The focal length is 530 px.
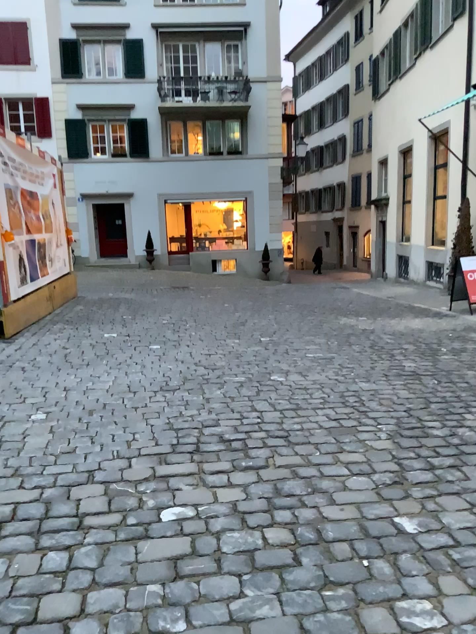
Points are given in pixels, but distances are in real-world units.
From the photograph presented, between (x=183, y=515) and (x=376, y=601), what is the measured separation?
2.94 ft

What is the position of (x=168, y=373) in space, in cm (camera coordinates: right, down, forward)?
(-60, 56, 457)

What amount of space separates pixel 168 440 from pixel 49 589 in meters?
1.34

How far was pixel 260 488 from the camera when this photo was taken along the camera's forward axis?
8.47ft

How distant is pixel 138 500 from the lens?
2465 millimetres

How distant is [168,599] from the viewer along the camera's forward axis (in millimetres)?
1828

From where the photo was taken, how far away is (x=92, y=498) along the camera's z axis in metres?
2.48

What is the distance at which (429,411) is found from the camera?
3693mm

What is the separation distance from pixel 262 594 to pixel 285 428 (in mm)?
1563

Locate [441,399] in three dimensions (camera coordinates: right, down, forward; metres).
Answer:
(1.54, 0.67, 3.95)

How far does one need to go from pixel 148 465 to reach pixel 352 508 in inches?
42.9

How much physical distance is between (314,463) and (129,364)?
2.50m

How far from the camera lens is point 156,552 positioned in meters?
2.07

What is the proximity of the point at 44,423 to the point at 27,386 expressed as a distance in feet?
3.12

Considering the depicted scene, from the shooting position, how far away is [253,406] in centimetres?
379

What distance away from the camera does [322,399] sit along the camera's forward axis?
157 inches

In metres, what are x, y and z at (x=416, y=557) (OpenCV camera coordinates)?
(0.70, 0.96, 2.05)

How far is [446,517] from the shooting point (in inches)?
91.5
